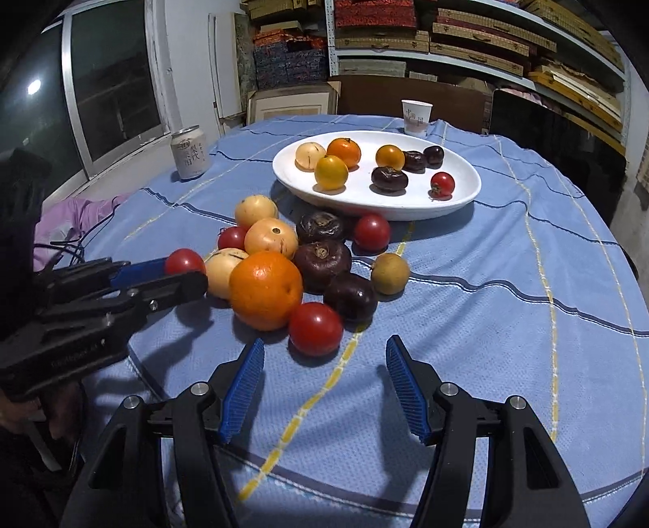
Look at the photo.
If this image were mirrored top-to-bottom, would the red tomato seen at <314, 325> then be to the left or right of the small dark fruit seen at <415, 160>?
left
Moving the small dark fruit seen at <415, 160> and the red tomato seen at <314, 325> only sideways so that one eclipses the other as seen from the camera, which does the eclipsing, the small dark fruit seen at <415, 160> or the red tomato seen at <314, 325>?
the red tomato
Which would a tape measure from the camera show a smaller reading for, the small dark fruit seen at <415, 160> or the larger dark fruit seen at <350, 294>?
the larger dark fruit
Reading the picture downward from its upper edge, which comes last, the red tomato seen at <314, 325> or the small dark fruit seen at <415, 160>?
the red tomato
If this image were a map with north pointing up, which of the small dark fruit seen at <415, 160> or the larger dark fruit seen at <350, 294> would lie further north?
the small dark fruit
A pointer held at the small dark fruit seen at <415, 160> should indicate the red tomato seen at <314, 325>. Which way in the image does it aim horizontally, left or right?
left
